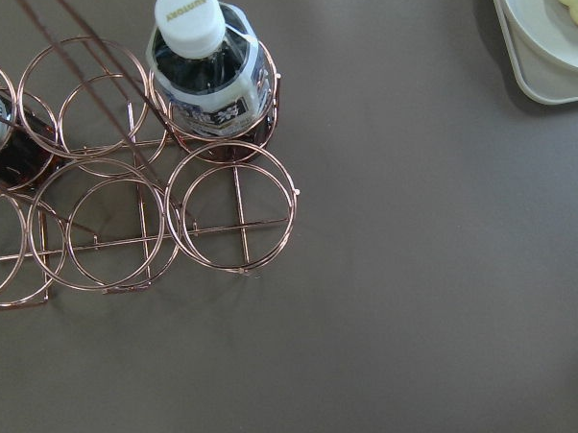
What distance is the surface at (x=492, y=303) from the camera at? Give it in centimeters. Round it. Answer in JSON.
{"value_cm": 41}
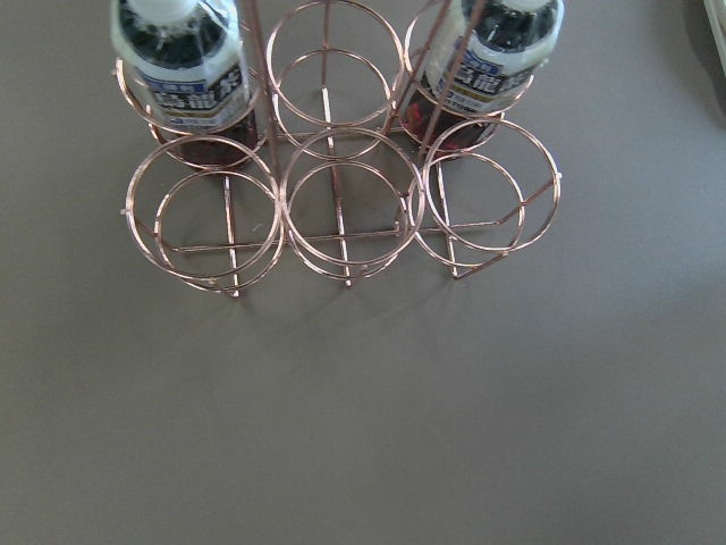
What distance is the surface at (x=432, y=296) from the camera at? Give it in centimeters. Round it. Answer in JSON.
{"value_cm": 43}
